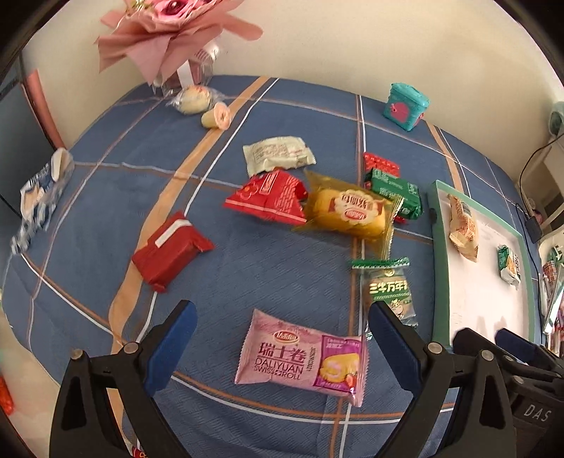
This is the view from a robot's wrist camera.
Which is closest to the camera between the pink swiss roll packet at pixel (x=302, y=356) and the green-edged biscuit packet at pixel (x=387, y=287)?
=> pink swiss roll packet
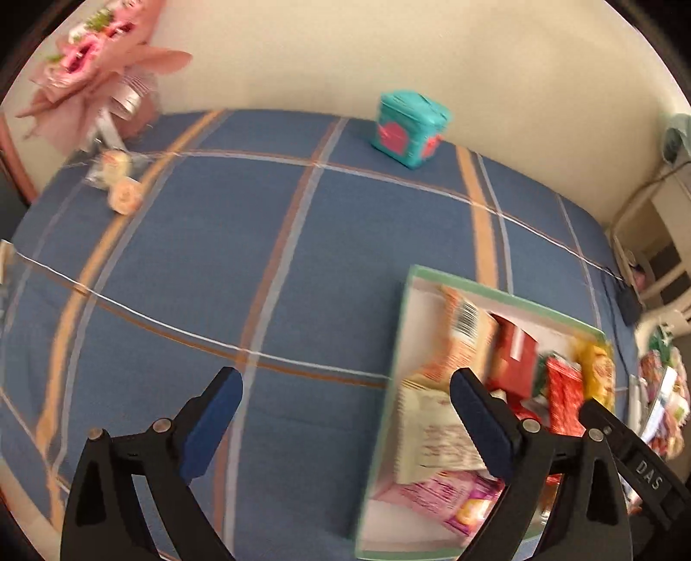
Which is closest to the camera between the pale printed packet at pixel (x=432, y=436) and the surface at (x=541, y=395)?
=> pale printed packet at pixel (x=432, y=436)
